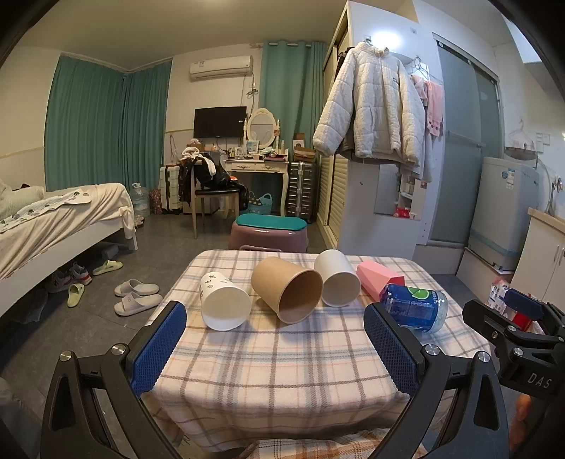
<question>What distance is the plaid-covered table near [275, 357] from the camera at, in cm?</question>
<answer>~25.3 cm</answer>
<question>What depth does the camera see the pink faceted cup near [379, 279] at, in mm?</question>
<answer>~348 mm</answer>
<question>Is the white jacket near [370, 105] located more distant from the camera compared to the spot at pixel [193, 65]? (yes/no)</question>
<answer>no</answer>
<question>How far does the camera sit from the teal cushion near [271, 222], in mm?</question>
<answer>~952 mm</answer>
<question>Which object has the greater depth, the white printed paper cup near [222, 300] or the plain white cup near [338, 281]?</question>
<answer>the plain white cup</answer>
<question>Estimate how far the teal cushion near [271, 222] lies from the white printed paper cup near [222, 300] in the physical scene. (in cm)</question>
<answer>~69.1 cm</answer>
